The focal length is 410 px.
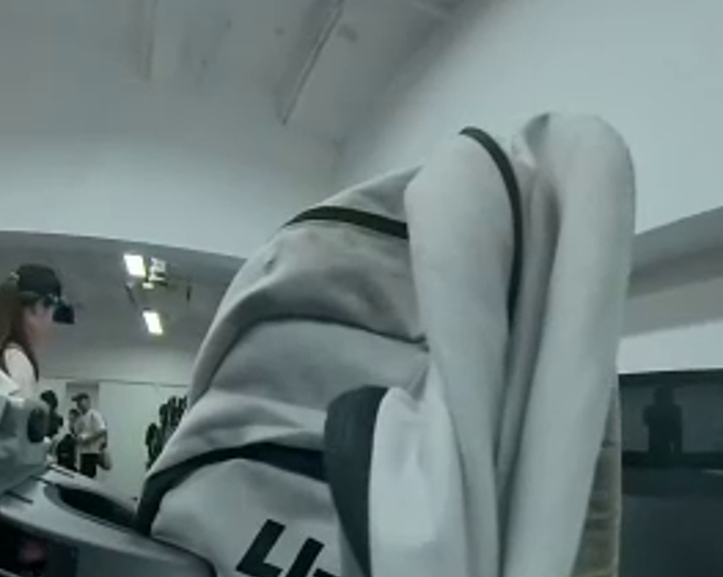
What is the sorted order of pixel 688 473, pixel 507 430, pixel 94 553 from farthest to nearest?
pixel 688 473 → pixel 94 553 → pixel 507 430

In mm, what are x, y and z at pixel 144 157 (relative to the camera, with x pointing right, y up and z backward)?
(-1076, 691, -2182)

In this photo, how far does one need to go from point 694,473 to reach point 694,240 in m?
0.43

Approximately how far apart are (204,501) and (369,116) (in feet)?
8.52

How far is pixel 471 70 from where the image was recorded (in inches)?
61.73

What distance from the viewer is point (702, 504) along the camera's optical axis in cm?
39.4

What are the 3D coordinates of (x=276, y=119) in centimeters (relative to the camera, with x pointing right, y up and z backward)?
(-51.8, 101.5, -267.8)

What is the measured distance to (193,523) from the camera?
0.534 feet

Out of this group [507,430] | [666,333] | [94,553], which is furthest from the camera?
[666,333]

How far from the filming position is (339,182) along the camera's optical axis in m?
2.63

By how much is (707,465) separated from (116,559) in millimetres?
661

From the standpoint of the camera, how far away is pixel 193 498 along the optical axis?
169mm

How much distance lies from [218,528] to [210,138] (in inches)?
99.77

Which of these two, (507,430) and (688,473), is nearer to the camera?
(507,430)

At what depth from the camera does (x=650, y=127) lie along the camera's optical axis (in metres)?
0.72

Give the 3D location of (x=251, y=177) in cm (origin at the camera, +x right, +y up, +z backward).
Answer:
(-58.9, 60.6, -241.9)

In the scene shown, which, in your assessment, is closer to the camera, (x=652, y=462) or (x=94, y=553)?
(x=94, y=553)

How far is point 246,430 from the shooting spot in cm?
18.3

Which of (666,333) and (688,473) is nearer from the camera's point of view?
(688,473)

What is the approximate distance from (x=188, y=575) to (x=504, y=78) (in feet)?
4.94

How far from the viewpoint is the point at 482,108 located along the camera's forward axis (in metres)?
1.38

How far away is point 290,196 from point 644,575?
2.40 m

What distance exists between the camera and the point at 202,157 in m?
2.33
